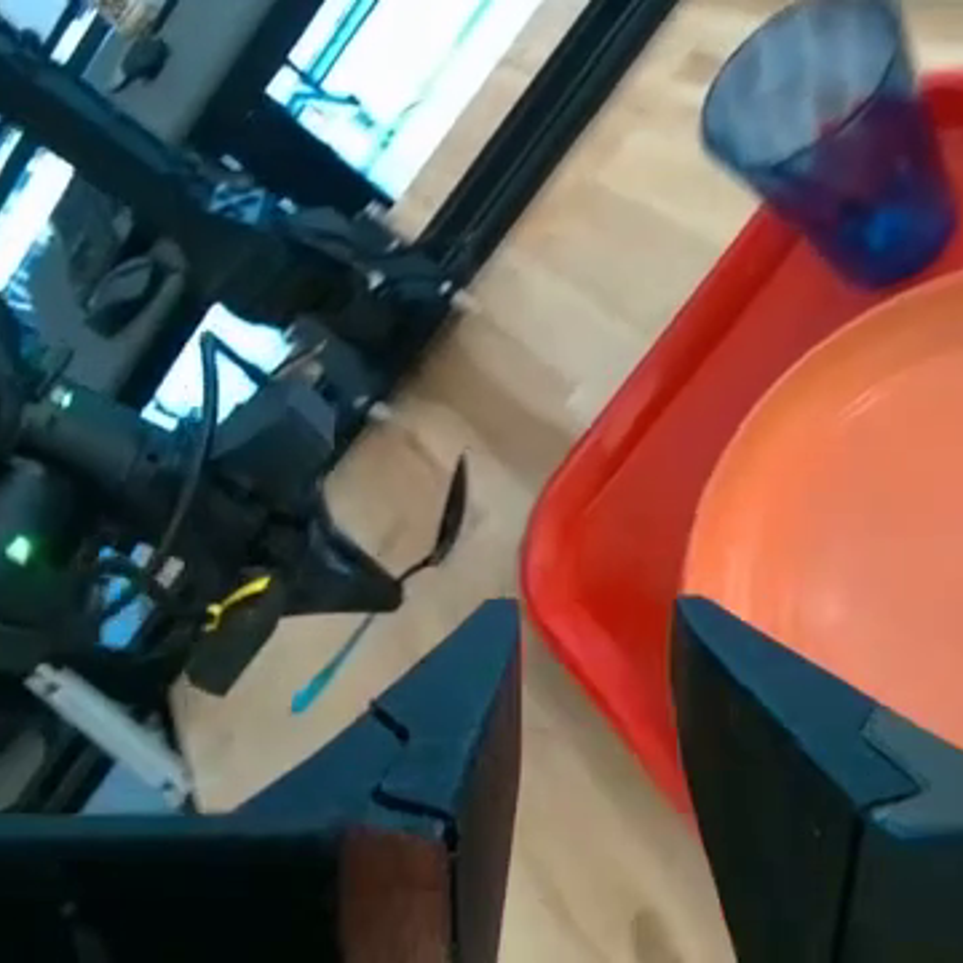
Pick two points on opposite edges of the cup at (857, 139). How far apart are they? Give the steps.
Real span ≈ 8.2 cm
Opposite edges: (735, 175), (930, 118)
Apparent span = √((930 − 735)² + (175 − 118)²) = 203 px
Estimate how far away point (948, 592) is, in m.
0.355
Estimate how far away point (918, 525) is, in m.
0.373
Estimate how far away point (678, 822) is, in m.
0.395
